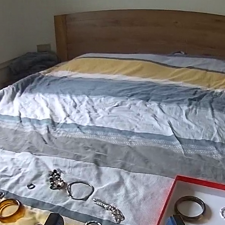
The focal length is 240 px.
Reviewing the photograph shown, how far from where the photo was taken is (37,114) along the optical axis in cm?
105.7

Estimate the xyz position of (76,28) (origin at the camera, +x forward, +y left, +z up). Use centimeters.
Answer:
(210.5, 33.6, 79.8)

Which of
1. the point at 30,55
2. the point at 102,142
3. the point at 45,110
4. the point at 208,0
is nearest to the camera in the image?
the point at 102,142

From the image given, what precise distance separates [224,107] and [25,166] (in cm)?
96.3

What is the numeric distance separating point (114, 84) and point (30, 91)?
0.52m

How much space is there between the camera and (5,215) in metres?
0.49

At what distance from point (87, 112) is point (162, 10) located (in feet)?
4.17

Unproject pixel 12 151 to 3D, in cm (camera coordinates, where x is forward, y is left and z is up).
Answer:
(75.6, 34.6, -12.5)

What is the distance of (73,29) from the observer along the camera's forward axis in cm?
211.3

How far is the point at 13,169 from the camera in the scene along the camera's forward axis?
2.151 ft

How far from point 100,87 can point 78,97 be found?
7.84 inches

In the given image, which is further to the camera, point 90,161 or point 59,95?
point 59,95

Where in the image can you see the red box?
(165,211)

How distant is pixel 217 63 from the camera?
5.272ft

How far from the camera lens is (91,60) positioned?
1774 mm

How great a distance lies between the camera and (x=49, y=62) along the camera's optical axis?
7.217 feet

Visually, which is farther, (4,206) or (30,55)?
(30,55)

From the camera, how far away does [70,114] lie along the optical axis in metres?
1.05
